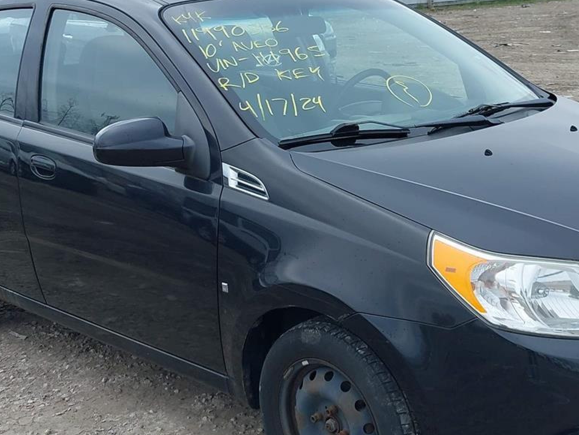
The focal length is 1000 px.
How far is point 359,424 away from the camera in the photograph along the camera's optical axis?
3180 millimetres

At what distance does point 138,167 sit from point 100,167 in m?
0.28

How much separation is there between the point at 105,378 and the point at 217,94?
1.72 meters

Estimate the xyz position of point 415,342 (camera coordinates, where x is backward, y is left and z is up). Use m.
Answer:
(-2.93, -0.37, -0.37)

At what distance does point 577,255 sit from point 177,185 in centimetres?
147

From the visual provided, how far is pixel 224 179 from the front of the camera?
349cm

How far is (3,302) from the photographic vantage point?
5513mm

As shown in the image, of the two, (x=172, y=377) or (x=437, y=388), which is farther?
(x=172, y=377)

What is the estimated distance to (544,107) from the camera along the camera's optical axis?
4169 millimetres

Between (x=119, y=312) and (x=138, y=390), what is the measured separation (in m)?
0.64

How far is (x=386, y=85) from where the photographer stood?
397cm

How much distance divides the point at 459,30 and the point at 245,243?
2444cm

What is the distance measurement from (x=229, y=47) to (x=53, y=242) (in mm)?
1154

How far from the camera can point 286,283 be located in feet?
10.5

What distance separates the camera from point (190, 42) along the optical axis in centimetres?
381

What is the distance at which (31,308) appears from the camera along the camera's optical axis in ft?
15.2

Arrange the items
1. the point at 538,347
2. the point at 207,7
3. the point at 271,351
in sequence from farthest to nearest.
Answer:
1. the point at 207,7
2. the point at 271,351
3. the point at 538,347

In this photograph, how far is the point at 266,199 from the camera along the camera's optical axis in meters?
3.34

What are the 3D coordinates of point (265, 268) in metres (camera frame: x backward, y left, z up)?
(-3.31, 0.08, -0.17)

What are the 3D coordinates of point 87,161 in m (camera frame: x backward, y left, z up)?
(-4.01, 0.80, 0.22)

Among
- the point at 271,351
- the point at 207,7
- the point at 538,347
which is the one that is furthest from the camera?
the point at 207,7

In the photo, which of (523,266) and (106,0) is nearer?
(523,266)
